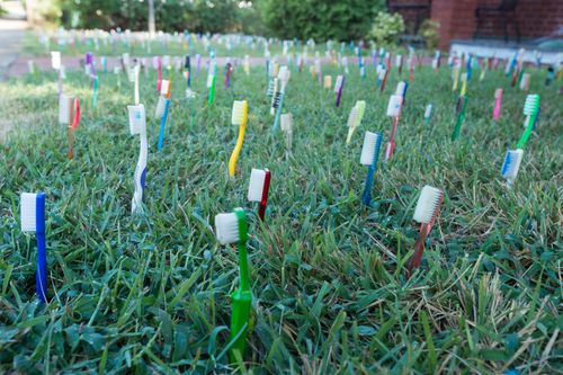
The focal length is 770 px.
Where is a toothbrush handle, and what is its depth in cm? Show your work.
Pixel: (42, 268)
Edge pixels: (41, 233), (43, 302)
Apparent size = sqrt((43 - 41)^2 + (302 - 233)^2) = 69 px
Real size ≈ 6.2 cm
Distance = focal length * real size / apparent size = 770 * 6.2 / 69 = 69.2 cm
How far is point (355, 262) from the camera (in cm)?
76.3
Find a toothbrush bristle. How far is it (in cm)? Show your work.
Pixel: (28, 212)
Edge pixels: (28, 193), (28, 231)
Apparent size = 231 - 193 = 38 px
Real size ≈ 3.3 cm
Distance = focal length * real size / apparent size = 770 * 3.3 / 38 = 66.9 cm
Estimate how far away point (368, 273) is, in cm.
74.5
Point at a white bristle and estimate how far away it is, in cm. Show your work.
Pixel: (427, 204)
Edge pixels: (420, 222), (434, 187)
Apparent size = sqrt((434 - 420)^2 + (222 - 187)^2) = 38 px
Real size ≈ 3.4 cm
Distance = focal length * real size / apparent size = 770 * 3.4 / 38 = 68.9 cm
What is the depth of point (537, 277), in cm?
77.1
